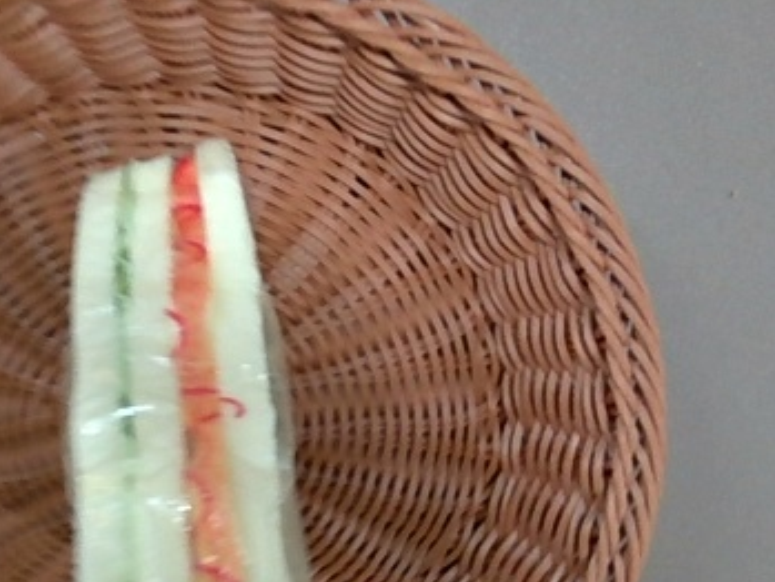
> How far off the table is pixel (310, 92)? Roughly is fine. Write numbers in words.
Twenty-one millimetres
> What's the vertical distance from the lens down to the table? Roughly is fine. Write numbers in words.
Two hundred ninety-four millimetres
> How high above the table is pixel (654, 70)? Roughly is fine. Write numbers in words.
Zero millimetres
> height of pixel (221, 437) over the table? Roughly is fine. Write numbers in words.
One hundred four millimetres
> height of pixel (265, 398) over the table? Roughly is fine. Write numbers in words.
Ninety-five millimetres
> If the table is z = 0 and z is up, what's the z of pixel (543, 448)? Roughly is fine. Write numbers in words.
Thirty-one millimetres
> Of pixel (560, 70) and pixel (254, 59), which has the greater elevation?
Pixel (254, 59)
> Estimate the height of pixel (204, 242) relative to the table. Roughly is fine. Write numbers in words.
Seventy-two millimetres
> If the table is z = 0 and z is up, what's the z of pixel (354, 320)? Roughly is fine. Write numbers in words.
Fifteen millimetres
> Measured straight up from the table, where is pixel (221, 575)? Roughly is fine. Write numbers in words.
One hundred twenty-one millimetres
